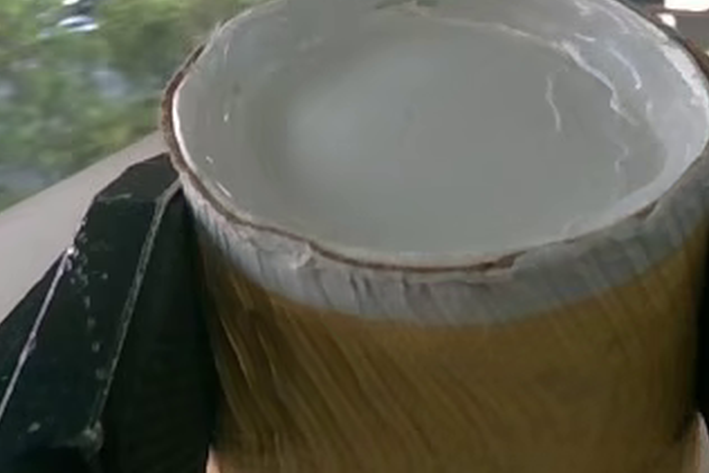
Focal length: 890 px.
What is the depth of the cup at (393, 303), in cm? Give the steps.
Actual size ≈ 4.3 cm
Edges: (207, 303), (696, 303)
Size in the image = 696 - 207 = 489 px
Distance from the camera = focal length × actual size / size in the image = 890 × 4.3 / 489 = 7.8 cm
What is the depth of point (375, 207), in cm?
7.3
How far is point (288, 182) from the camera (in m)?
0.077
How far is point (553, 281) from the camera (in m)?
0.065
